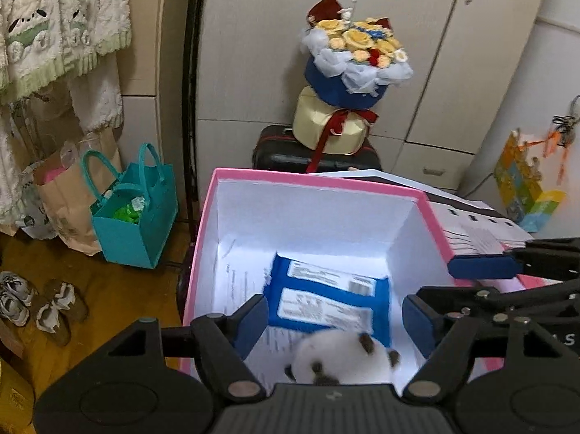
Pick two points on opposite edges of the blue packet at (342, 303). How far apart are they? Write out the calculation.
Real span ≈ 12.5 cm
Edge pixels: (264, 287), (388, 313)
Span in pixels = √((388 − 264)² + (313 − 287)²) = 127 px
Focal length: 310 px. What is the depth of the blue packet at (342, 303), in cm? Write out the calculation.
Distance = focal length × real span / span in pixels = 310 × 12.5 / 127 = 30.5 cm
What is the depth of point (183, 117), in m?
0.625
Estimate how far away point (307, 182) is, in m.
0.279
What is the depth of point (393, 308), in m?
0.315
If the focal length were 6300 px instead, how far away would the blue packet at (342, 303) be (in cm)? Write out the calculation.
Distance = focal length × real span / span in pixels = 6300 × 12.5 / 127 = 620.1 cm
